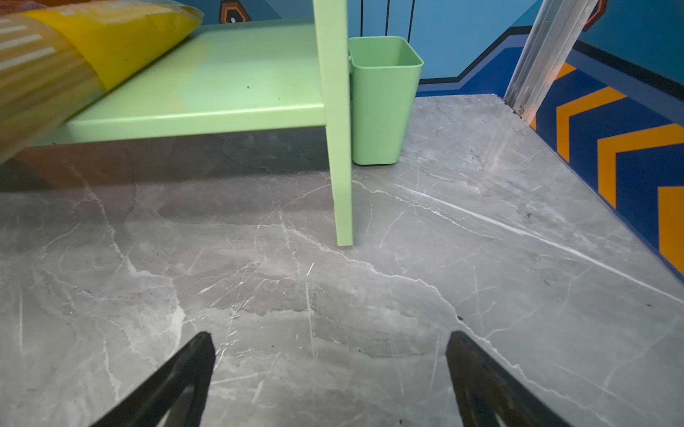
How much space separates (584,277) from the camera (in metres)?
0.184

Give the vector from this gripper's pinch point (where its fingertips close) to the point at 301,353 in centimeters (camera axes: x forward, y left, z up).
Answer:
(6.7, 2.0, -4.3)

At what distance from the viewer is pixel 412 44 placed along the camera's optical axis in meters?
0.373

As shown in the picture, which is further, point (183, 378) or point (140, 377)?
point (140, 377)

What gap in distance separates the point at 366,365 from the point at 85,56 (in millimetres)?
235

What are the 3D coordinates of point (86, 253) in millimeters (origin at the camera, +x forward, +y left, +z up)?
(227, 233, -42)

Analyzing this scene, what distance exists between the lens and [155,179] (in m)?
0.294

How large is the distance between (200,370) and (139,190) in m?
0.279

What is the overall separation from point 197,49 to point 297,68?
0.103 m

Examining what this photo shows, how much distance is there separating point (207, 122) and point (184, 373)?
0.336ft

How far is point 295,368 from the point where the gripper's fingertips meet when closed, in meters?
0.082

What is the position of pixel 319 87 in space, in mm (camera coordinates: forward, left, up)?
(131, 8, 61)

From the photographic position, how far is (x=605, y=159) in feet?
0.953

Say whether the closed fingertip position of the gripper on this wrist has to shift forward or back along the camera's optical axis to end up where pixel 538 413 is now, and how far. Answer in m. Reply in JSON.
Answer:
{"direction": "back", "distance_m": 0.036}

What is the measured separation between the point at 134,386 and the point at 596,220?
15.13 inches

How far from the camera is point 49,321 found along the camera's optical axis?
18.5 cm

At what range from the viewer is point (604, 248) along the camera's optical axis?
198 millimetres

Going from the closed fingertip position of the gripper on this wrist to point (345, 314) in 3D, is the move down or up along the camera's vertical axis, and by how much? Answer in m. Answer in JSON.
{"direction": "down", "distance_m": 0.024}

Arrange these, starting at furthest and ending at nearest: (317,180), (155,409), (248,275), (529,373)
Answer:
(317,180)
(248,275)
(529,373)
(155,409)

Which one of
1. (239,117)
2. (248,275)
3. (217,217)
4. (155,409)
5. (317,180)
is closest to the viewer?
(155,409)

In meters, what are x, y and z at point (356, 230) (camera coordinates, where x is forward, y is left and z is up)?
(0.225, -0.022, -0.021)

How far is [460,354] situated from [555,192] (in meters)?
0.245

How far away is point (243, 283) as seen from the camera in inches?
7.78

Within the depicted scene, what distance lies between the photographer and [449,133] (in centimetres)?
32.3

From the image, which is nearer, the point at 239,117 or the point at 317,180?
the point at 239,117

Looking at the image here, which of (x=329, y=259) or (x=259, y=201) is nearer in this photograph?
(x=329, y=259)

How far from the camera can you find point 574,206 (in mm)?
229
